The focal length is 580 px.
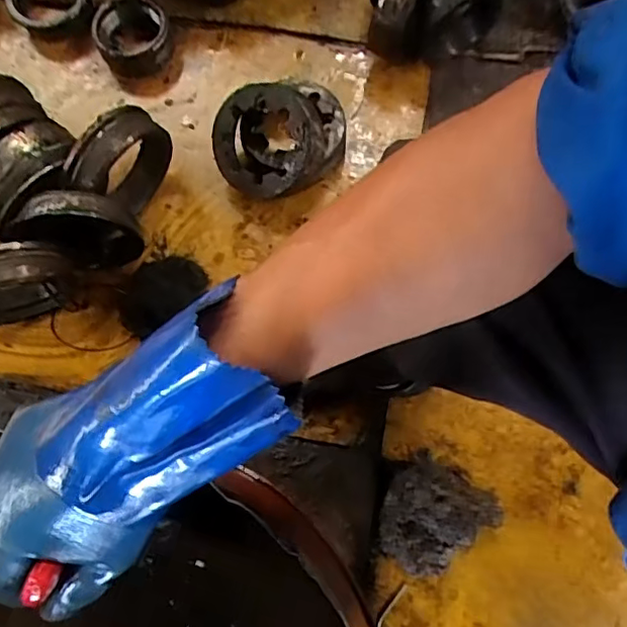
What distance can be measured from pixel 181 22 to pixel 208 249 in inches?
16.52

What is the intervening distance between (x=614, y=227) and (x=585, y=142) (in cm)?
4.7

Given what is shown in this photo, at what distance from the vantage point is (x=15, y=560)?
0.277 m

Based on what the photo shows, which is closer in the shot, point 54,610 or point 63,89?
point 54,610

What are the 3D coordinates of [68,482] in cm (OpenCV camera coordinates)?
(-11.4, 7.9, 26.8)

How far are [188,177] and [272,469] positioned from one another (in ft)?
1.619

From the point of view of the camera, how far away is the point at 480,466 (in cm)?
82.7

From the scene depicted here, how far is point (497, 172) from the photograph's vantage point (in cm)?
26.0

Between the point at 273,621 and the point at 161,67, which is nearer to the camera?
the point at 273,621

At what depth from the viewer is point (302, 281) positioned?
0.904 feet

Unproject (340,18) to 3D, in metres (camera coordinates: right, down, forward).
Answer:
(0.049, -0.534, 1.045)

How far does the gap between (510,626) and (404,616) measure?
142mm

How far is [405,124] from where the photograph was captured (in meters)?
1.031

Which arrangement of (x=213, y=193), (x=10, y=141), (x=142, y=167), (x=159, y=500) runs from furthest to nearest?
(x=213, y=193)
(x=142, y=167)
(x=10, y=141)
(x=159, y=500)

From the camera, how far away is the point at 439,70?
41.88 inches

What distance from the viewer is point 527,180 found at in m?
0.258

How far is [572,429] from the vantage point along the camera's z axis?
1.337ft

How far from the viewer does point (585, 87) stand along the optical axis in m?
0.232

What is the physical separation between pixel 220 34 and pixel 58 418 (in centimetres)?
89.6

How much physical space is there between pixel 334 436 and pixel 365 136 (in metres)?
0.519

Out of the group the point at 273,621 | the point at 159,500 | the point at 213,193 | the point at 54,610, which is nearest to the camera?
the point at 159,500

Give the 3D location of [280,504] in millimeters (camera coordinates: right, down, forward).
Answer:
(-33, 190, 576)
